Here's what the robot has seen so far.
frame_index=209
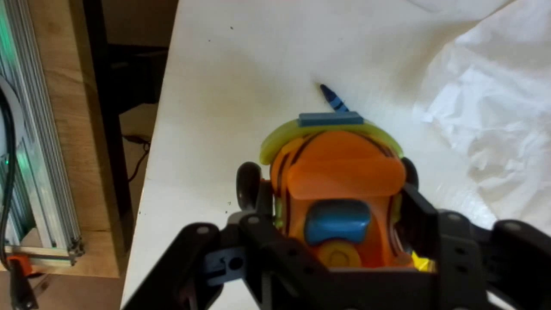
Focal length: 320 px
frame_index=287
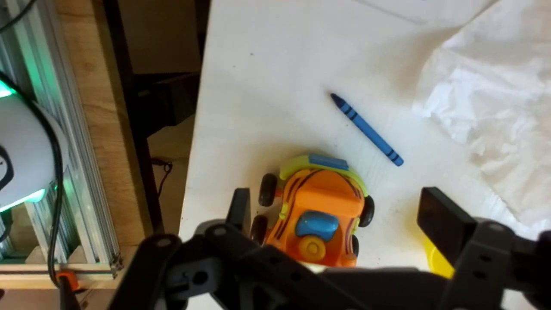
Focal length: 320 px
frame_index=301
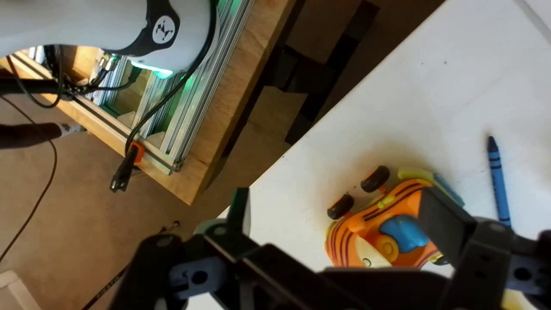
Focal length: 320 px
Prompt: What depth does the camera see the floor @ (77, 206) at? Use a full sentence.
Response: In camera coordinates, the floor @ (77, 206) has a depth of 1794 mm.

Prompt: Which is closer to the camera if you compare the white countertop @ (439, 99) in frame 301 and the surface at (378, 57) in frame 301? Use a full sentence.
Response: When the white countertop @ (439, 99) in frame 301 and the surface at (378, 57) in frame 301 are compared by distance to the camera, the closer is the white countertop @ (439, 99) in frame 301.

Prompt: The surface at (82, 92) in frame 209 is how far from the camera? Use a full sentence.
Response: Measured from the camera, the surface at (82, 92) in frame 209 is 418 mm away.

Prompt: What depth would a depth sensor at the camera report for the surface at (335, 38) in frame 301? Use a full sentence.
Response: The surface at (335, 38) in frame 301 sits 1109 mm from the camera.

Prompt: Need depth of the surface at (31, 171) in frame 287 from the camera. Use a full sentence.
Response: In camera coordinates, the surface at (31, 171) in frame 287 has a depth of 399 mm.

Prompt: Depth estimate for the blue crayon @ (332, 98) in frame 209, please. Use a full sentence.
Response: The camera sees the blue crayon @ (332, 98) in frame 209 at a depth of 217 mm.

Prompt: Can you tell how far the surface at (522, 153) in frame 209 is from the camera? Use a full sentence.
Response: The surface at (522, 153) in frame 209 lies at roughly 225 mm from the camera.

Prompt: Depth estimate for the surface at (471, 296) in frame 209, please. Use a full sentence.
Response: The depth of the surface at (471, 296) in frame 209 is 74 mm.

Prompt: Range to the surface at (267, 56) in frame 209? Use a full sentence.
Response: The camera is separated from the surface at (267, 56) in frame 209 by 212 mm.

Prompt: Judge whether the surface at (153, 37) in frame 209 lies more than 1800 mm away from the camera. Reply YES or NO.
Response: NO.

